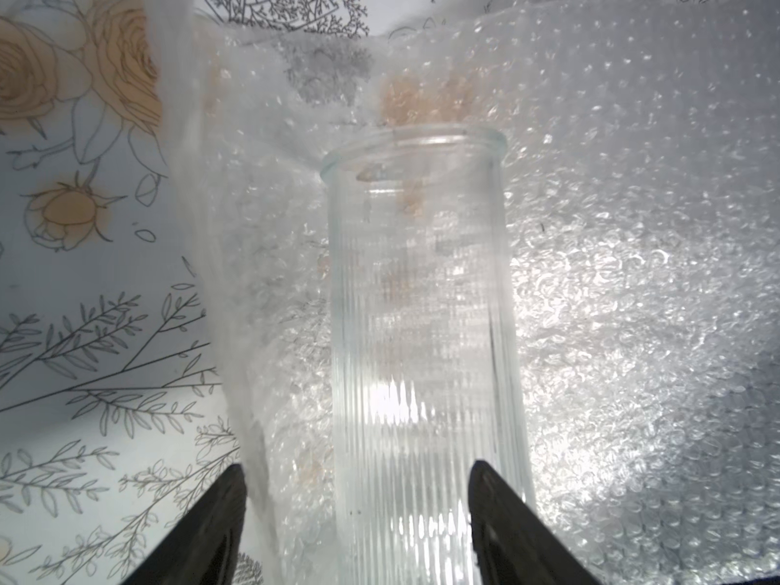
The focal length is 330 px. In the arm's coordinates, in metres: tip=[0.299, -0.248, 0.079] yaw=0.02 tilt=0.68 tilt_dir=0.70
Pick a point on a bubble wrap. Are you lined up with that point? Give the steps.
Bubble wrap: at (658, 263)
Where the gripper would land, going straight down: (282, 406)
Offset right in the picture ≈ 0.162 m
Offset up in the picture ≈ 0.059 m
Picture right, in the arm's axes = (cos(yaw), sin(yaw)) = (cos(0.02), sin(0.02)) = (1.000, 0.020)
Picture up, in the arm's axes = (-sin(yaw), cos(yaw)) = (-0.020, 1.000)
Move = offset right × picture right + offset up × picture up = 0.162 × (1.000, 0.020) + 0.059 × (-0.020, 1.000) = (0.161, 0.062) m
Target = tip + move = (0.299, -0.248) + (0.161, 0.062) = (0.460, -0.186) m
Length of the move = √(0.161² + 0.062²) = 0.173 m
Lined up (within 0.02 m)? 0.173 ≥ 0.02, so no
